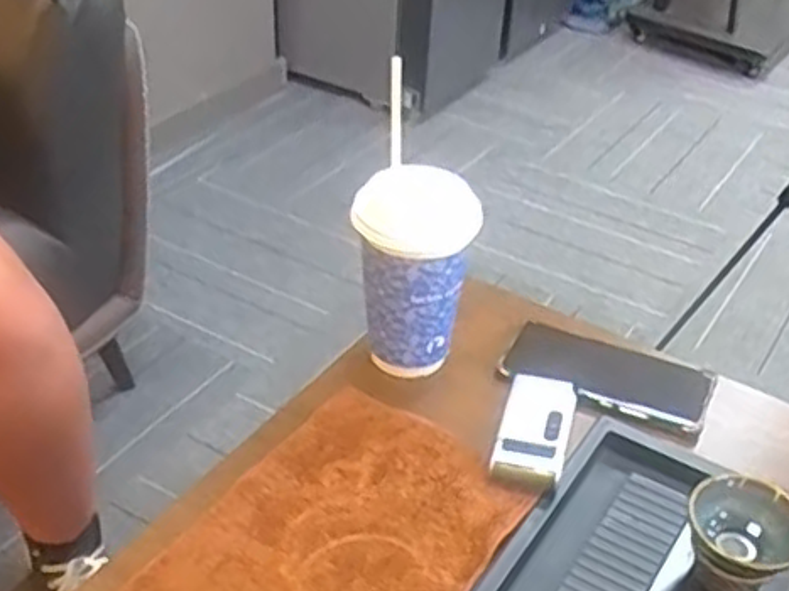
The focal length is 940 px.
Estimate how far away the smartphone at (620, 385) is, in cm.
73.8
